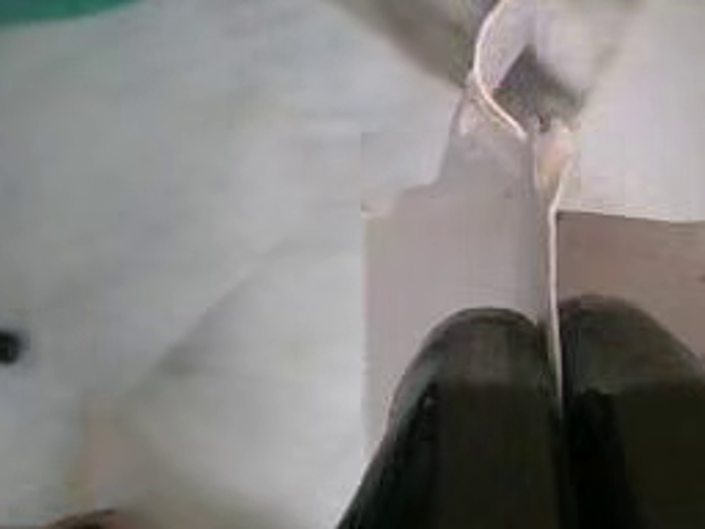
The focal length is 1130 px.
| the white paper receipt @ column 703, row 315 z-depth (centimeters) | 11.7 |
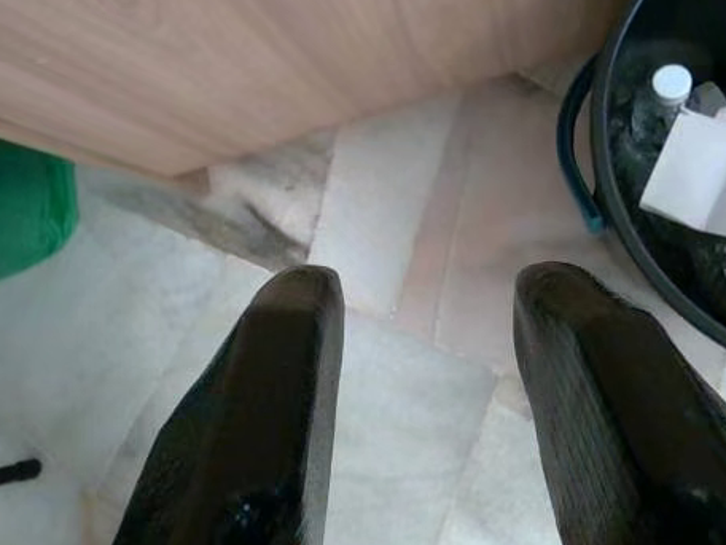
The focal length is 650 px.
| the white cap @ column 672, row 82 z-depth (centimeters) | 49.3 |
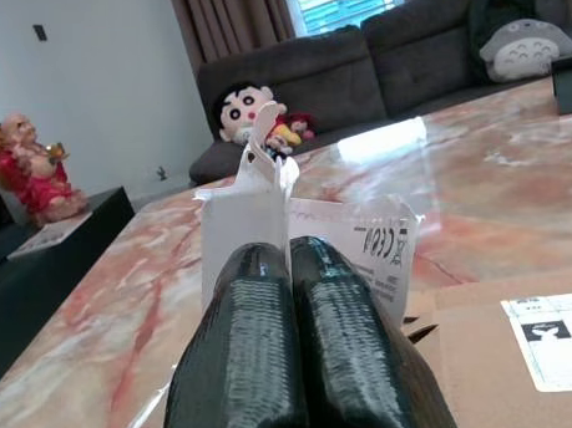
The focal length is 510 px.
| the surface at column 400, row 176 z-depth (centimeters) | 63.3 |
